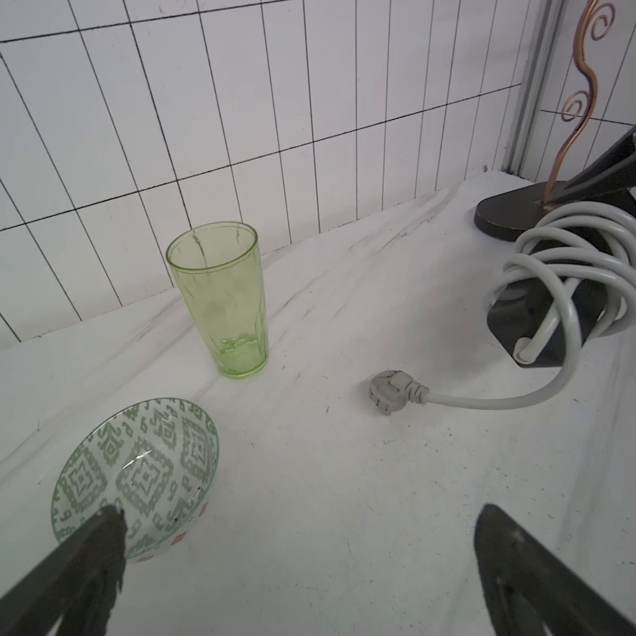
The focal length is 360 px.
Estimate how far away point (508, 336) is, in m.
0.233
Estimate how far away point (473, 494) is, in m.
0.268
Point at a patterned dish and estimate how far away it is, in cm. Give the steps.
Position in the image: (141, 464)
Edge pixels: (70, 456), (208, 495)
Size in the image = sqrt((208 - 70)^2 + (495 - 456)^2) = 143 px
True size: about 10.6 cm
Depth = focal length * true size / size in the image = 360 * 10.6 / 143 = 26.7 cm
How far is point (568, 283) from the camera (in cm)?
21.4
